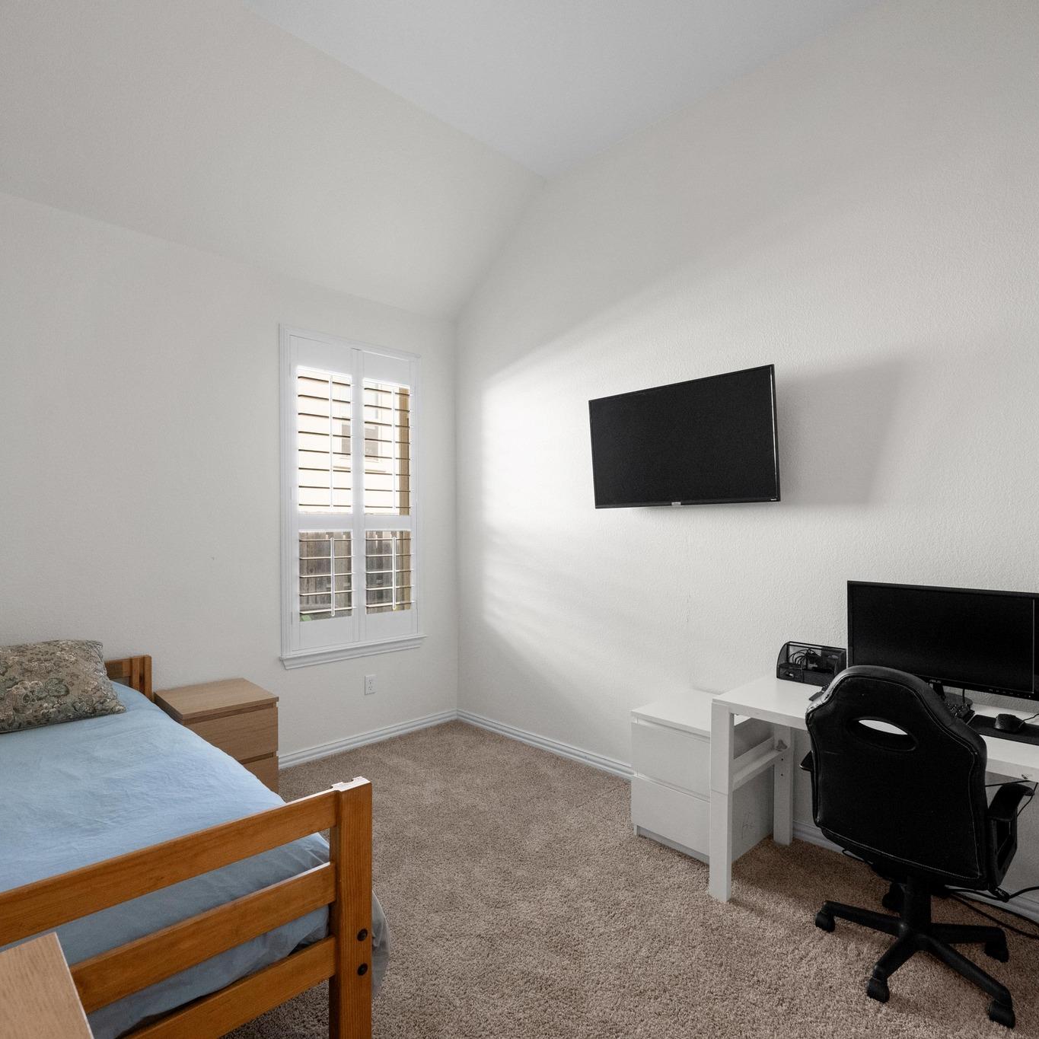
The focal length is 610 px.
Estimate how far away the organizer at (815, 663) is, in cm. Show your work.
Edge pixels: (778, 658), (846, 667)
Real span ≈ 27.6 cm
Apparent span = √((846 − 778)² + (667 − 658)²) = 69 px
Depth = focal length × real span / apparent span = 610 × 27.6 / 69 = 244.0 cm
